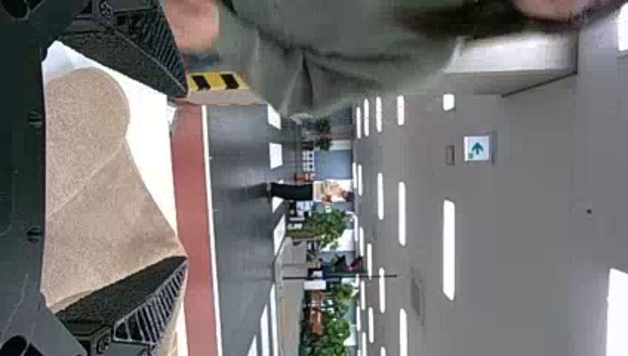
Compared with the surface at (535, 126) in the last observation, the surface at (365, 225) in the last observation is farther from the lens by 20.1ft.
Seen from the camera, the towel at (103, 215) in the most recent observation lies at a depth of 1.3ft.
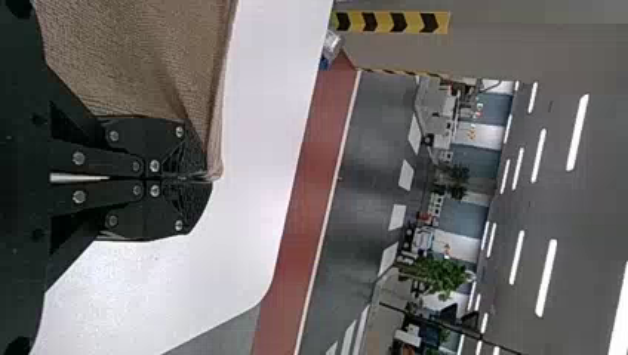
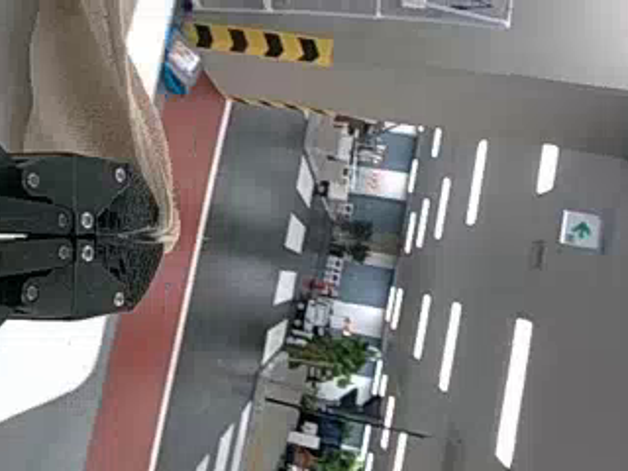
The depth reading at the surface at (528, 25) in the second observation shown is 5.7ft.
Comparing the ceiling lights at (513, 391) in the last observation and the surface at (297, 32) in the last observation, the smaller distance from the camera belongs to the surface at (297, 32) in the last observation.
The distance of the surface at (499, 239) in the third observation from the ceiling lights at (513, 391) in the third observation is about 5.9ft.
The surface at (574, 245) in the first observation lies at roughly 6.8ft from the camera.
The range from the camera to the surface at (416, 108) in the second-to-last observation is 21.2ft.
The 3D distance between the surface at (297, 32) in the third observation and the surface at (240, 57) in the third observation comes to 1.2ft.
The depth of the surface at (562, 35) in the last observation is 6.6ft.
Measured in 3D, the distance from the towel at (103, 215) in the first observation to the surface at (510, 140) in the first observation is 10.1ft.
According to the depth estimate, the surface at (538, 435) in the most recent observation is 10.5ft from the camera.
